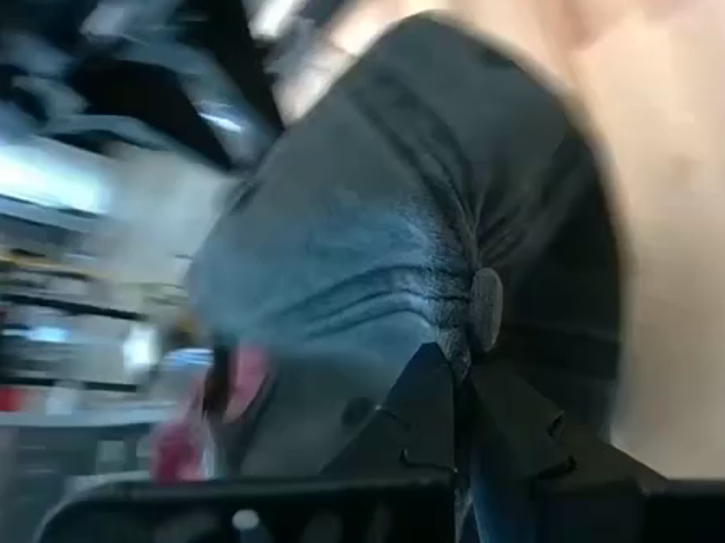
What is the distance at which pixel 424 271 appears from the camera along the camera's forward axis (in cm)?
10.8

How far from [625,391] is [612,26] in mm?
214

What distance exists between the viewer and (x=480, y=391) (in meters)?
0.083

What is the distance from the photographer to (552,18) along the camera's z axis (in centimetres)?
34.1

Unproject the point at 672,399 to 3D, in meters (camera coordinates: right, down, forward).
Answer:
(0.144, 0.060, 0.230)

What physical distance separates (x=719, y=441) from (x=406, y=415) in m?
0.209

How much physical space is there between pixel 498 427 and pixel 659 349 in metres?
0.209

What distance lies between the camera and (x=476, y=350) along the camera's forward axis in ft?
0.340

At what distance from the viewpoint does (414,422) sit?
71mm

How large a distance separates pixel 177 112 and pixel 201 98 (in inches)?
0.60

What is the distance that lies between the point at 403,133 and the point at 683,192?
19.8 centimetres

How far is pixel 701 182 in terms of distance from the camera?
241 millimetres

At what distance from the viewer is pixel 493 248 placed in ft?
0.383

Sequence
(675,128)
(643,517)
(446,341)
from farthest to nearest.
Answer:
(675,128), (446,341), (643,517)

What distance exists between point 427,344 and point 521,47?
0.321 metres

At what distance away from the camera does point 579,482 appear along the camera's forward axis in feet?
0.180

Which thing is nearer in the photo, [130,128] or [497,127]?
[497,127]

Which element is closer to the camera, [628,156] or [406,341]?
[406,341]

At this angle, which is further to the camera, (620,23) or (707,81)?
(620,23)

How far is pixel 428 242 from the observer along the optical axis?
0.352 ft

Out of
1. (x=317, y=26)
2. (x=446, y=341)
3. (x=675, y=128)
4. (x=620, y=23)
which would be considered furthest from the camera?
(x=317, y=26)

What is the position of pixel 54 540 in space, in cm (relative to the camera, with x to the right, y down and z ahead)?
(-2.1, 1.9, 3.8)

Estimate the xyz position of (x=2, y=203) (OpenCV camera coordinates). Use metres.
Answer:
(-2.234, -0.423, 3.487)
